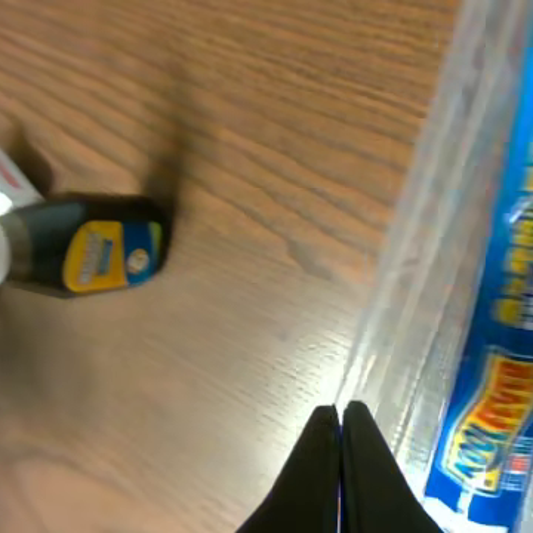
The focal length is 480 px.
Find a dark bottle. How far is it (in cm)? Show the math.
Location: (74, 245)
Opposite edges: (33, 205), (39, 289)
Size in the image = sqrt((39 - 33)^2 + (289 - 205)^2) = 84 px
Physical size: about 3.7 cm
Distance = focal length * physical size / size in the image = 480 * 3.7 / 84 = 21.1 cm
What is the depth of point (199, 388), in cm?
27.2
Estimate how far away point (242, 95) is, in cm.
24.6
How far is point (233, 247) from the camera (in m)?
0.256
